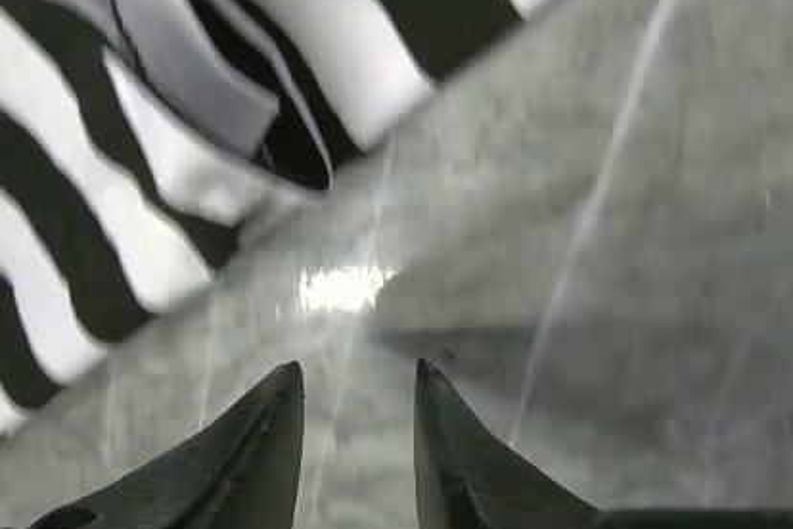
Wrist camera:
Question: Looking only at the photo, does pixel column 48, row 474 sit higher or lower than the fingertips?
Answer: lower

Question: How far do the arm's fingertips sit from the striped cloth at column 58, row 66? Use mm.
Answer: roughly 86 mm

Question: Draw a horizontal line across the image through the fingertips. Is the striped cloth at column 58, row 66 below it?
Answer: no

